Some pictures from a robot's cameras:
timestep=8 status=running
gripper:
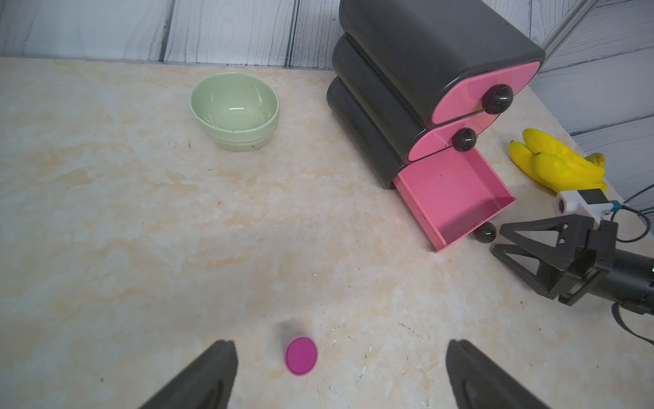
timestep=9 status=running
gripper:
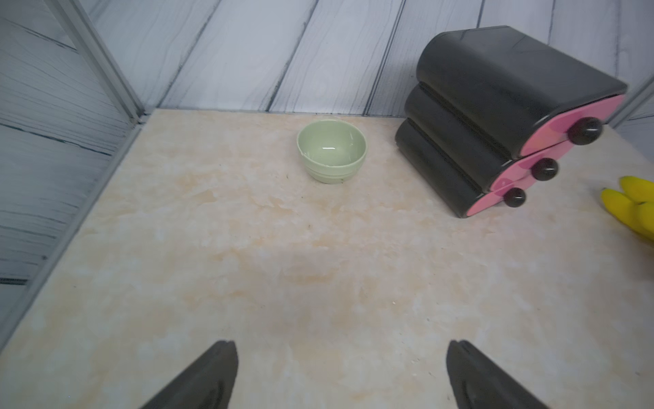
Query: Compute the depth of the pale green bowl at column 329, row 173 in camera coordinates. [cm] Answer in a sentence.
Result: The camera's distance to the pale green bowl at column 329, row 173 comes out to 35.4 centimeters.
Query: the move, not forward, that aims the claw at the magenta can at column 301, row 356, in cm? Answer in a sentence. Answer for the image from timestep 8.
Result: In the plane perpendicular to the gripper's axis, the tool must move to align with the magenta can at column 301, row 356 by 3.1 centimeters left and 12.3 centimeters down.
